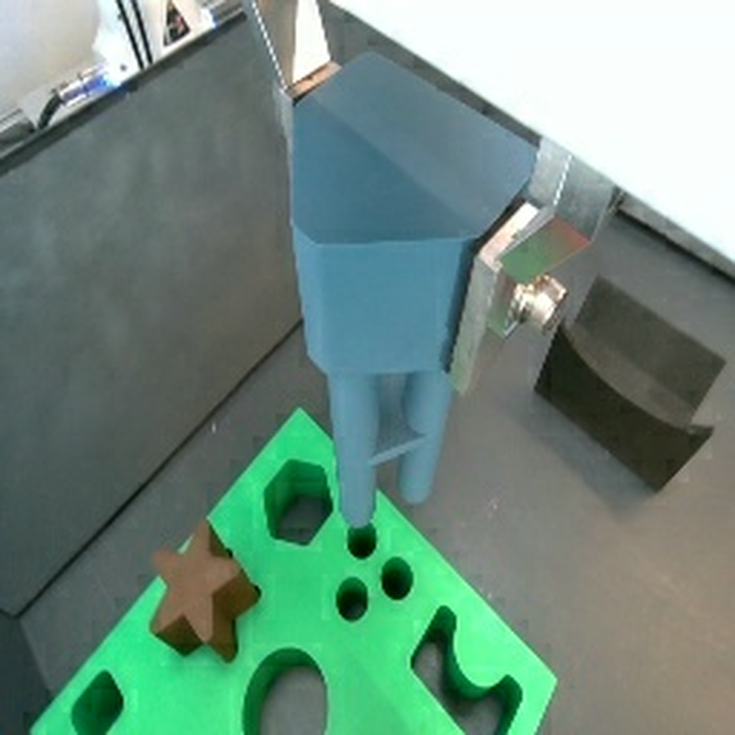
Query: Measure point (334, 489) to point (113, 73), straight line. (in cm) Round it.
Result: The distance is about 49 centimeters.
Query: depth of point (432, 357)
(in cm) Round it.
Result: It's about 14 centimeters away.
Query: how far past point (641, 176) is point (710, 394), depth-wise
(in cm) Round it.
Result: Roughly 35 centimeters farther from the camera.
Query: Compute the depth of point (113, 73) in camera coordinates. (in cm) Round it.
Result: It's roughly 55 centimeters from the lens.
